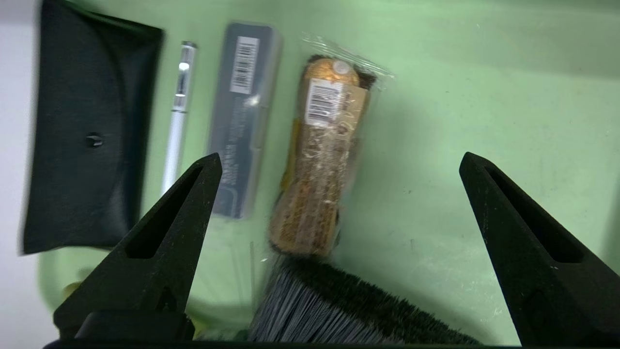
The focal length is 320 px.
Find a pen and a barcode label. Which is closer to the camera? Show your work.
Pen: at (188, 46), depth ≈ 22.5 cm
Barcode label: at (246, 51), depth ≈ 20.0 cm
Comparison: 20.0 < 22.5
Answer: barcode label
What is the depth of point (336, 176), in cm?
17.5
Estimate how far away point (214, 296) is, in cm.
22.6
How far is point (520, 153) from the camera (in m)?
0.187
